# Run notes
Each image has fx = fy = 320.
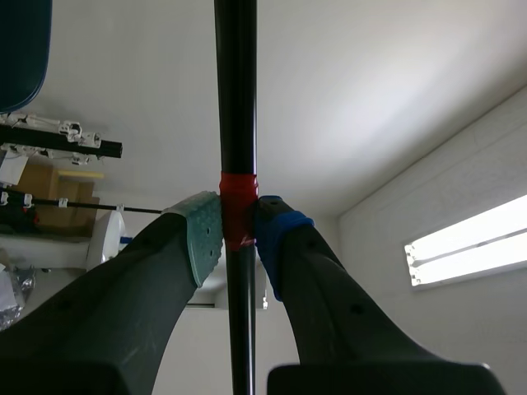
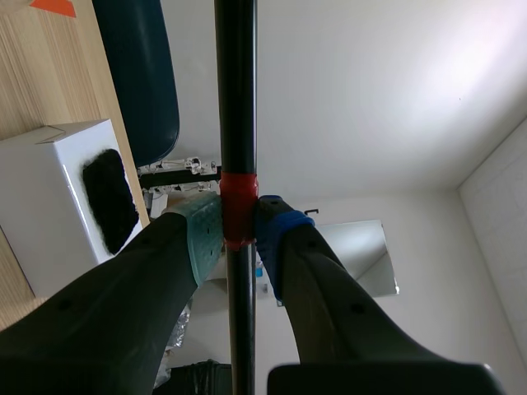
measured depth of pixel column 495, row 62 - 1.51 metres
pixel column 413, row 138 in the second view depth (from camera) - 2.01 metres
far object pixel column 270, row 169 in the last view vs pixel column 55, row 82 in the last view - pixel column 270, row 169 in the last view
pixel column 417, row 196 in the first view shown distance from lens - 2.06 metres
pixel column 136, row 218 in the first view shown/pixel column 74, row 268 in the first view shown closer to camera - pixel column 74, row 268 in the first view shown
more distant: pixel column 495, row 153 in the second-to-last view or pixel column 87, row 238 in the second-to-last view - pixel column 87, row 238 in the second-to-last view
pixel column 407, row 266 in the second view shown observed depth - 2.51 metres
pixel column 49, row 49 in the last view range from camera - 0.38 metres
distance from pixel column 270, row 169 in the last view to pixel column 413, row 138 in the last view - 0.94 metres
